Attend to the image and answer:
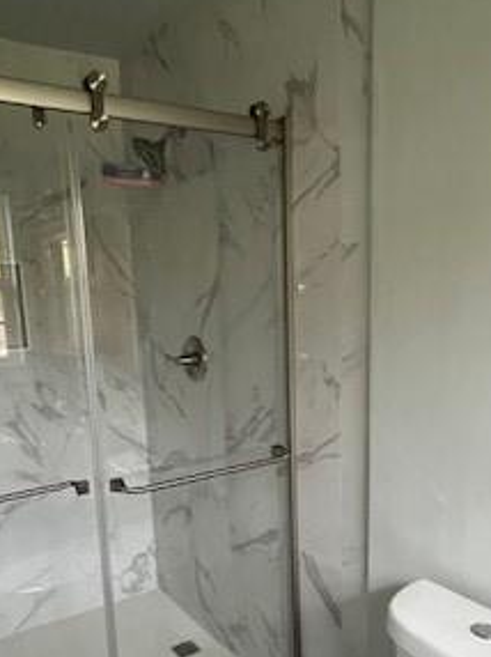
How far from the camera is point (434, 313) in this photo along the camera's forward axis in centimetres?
131

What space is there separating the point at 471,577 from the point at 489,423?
34cm

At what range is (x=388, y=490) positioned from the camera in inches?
55.8

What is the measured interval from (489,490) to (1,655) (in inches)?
80.0

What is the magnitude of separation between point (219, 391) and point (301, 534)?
610mm

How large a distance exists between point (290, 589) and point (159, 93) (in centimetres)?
184

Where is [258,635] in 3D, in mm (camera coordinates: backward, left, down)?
(-1980, -45, 1103)

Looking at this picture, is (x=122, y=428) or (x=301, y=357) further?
(x=122, y=428)

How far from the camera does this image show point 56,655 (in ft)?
7.16

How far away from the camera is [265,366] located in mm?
1895

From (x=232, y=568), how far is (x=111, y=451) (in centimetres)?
75

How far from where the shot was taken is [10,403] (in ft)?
7.63

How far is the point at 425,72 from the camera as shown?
1.33 metres

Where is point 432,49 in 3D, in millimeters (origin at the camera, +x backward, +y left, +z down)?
(-1315, -381, -555)

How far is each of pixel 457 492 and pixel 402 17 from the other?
1.03 m

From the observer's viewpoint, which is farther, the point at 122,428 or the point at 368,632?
the point at 122,428

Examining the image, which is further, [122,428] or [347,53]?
[122,428]

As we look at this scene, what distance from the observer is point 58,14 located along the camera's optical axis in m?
2.15

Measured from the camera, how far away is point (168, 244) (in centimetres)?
231

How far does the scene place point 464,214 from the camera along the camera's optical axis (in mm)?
1254

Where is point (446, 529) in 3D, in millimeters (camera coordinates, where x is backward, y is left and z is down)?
(-1285, -449, 458)
